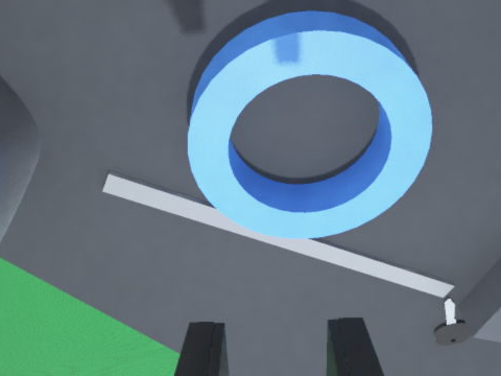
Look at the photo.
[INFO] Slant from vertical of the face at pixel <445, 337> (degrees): 89
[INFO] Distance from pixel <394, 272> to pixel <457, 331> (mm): 89
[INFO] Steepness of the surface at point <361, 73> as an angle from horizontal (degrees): 0
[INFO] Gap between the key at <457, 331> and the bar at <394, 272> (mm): 5
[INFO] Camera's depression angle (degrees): 52
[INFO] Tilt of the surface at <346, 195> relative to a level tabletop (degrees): 89
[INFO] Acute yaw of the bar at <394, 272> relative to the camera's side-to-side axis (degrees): 25
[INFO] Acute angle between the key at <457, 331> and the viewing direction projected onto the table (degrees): 15
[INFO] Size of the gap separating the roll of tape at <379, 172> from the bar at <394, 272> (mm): 10
